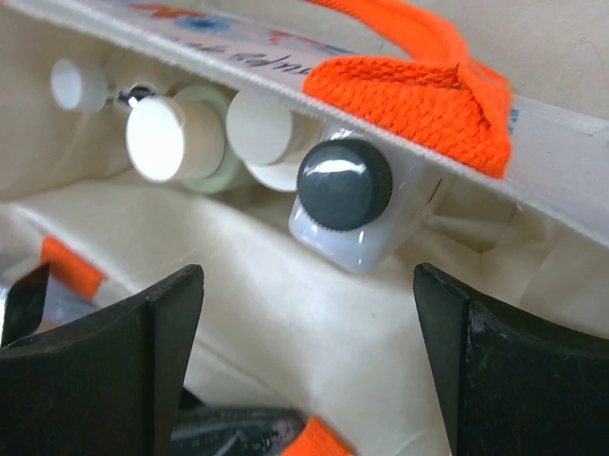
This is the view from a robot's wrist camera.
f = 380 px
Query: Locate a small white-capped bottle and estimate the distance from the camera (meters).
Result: x=78, y=84, 0.221 m
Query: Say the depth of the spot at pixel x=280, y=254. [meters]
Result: approx. 0.228 m
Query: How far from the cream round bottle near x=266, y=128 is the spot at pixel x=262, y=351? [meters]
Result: approx. 0.123 m
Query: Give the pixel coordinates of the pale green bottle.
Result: x=205, y=157
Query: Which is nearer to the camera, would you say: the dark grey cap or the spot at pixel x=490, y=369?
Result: the spot at pixel x=490, y=369
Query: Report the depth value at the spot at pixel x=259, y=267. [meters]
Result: approx. 0.230 m
